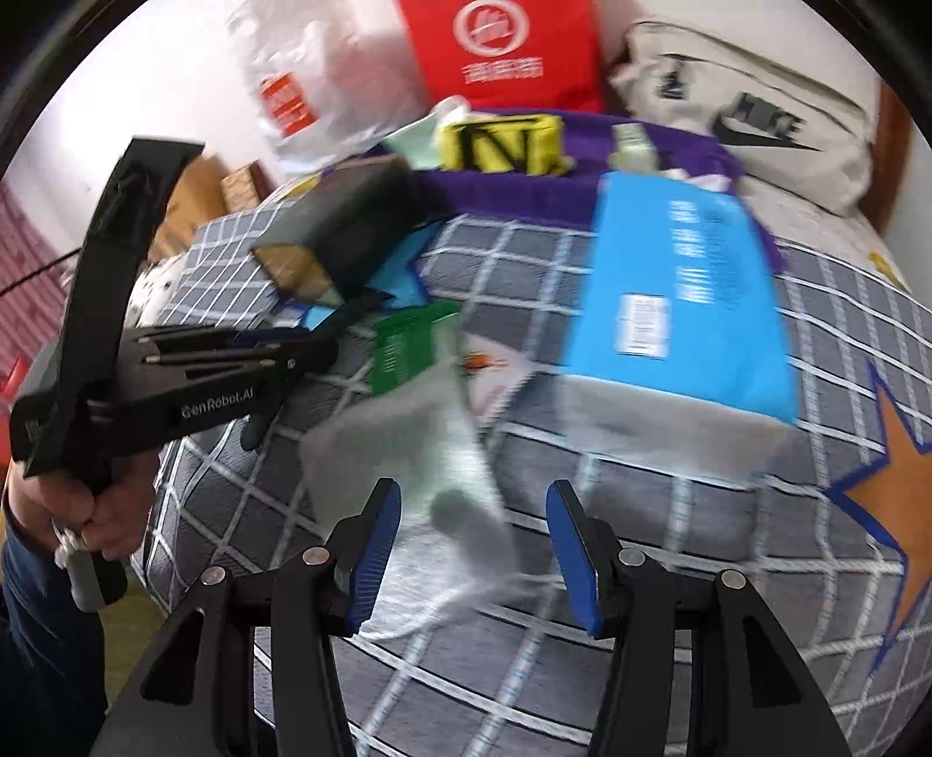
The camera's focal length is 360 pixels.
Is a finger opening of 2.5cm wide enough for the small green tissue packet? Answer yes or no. No.
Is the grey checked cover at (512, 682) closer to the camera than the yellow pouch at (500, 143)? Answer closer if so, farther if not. Closer.
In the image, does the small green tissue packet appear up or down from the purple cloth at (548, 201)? Down.
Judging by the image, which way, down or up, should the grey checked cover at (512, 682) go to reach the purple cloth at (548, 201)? Up.
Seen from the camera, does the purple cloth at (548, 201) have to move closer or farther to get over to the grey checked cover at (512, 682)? Closer.
